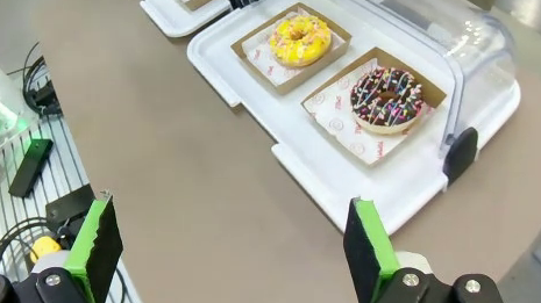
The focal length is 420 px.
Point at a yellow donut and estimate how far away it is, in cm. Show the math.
Pixel: (300, 38)
Endpoints: (274, 54), (327, 27)
Size in pixels = √((327 - 274)² + (54 - 27)²) = 59 px
Physical size ≈ 9.0 cm
Distance = focal length × physical size / size in pixels = 420 × 9.0 / 59 = 64.1 cm
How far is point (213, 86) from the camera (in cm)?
62.7
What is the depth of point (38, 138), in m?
0.96
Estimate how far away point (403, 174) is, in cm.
43.9
